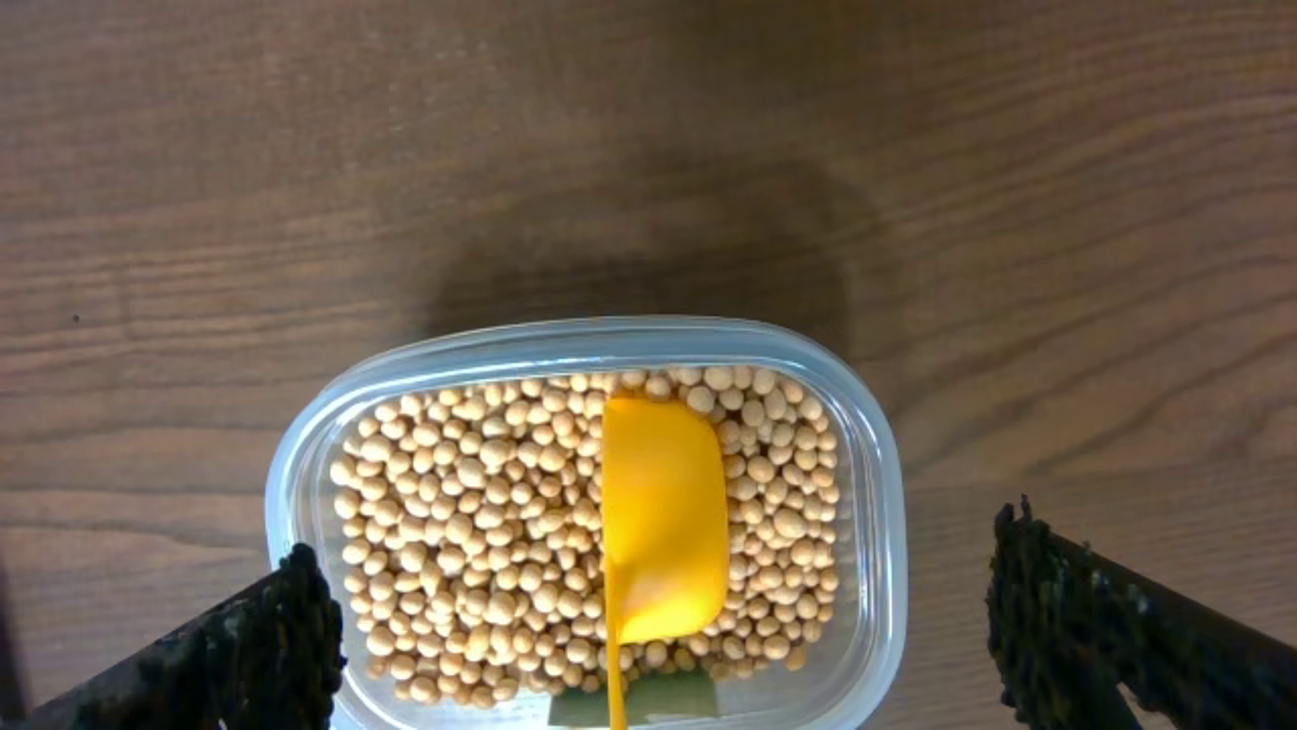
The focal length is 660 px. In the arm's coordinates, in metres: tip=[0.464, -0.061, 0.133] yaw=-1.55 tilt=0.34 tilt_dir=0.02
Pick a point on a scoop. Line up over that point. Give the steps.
Scoop: pixel (663, 532)
Spot straight below the gripper: (643, 477)
Error right in the image: about 0.006 m
Error up in the image: about -0.013 m
Image right, in the arm's axes = (cos(yaw), sin(yaw)) = (cos(-1.55), sin(-1.55)) = (0.021, -1.000)
Image up, in the arm's axes = (-sin(yaw), cos(yaw)) = (1.000, 0.021)
Move = error right * image right + error up * image up = 0.006 * (0.021, -1.000) + (-0.013) * (1.000, 0.021) = (-0.013, -0.006) m
Target = tip + move = (0.464, -0.061) + (-0.013, -0.006) = (0.451, -0.067) m
Distance to move = sqrt((-0.013)^2 + (-0.006)^2) = 0.014 m
Lined up to begin with (within 0.02 m)? 0.014 < 0.02, so yes
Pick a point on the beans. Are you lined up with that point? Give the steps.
Beans: pixel (467, 530)
Spot straight below the gripper: (643, 477)
Error right in the image: about -0.047 m
Error up in the image: about -0.019 m
Image right, in the arm's axes = (cos(yaw), sin(yaw)) = (cos(-1.55), sin(-1.55)) = (0.021, -1.000)
Image up, in the arm's axes = (-sin(yaw), cos(yaw)) = (1.000, 0.021)
Move = error right * image right + error up * image up = -0.047 * (0.021, -1.000) + (-0.019) * (1.000, 0.021) = (-0.020, 0.047) m
Target = tip + move = (0.464, -0.061) + (-0.020, 0.047) = (0.444, -0.014) m
Distance to move = sqrt((-0.020)^2 + 0.047^2) = 0.051 m
Lined up (within 0.02 m)? 0.051 >= 0.02, so no
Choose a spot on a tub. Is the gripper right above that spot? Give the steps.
Tub: pixel (874, 505)
Spot straight below the gripper: (643, 477)
Error right in the image: about 0.059 m
Error up in the image: about -0.007 m
Image right, in the arm's axes = (cos(yaw), sin(yaw)) = (cos(-1.55), sin(-1.55)) = (0.021, -1.000)
Image up, in the arm's axes = (-sin(yaw), cos(yaw)) = (1.000, 0.021)
Move = error right * image right + error up * image up = 0.059 * (0.021, -1.000) + (-0.007) * (1.000, 0.021) = (-0.006, -0.059) m
Target = tip + move = (0.464, -0.061) + (-0.006, -0.059) = (0.458, -0.120) m
Distance to move = sqrt((-0.006)^2 + (-0.059)^2) = 0.059 m
Lined up (within 0.02 m)? 0.059 >= 0.02, so no
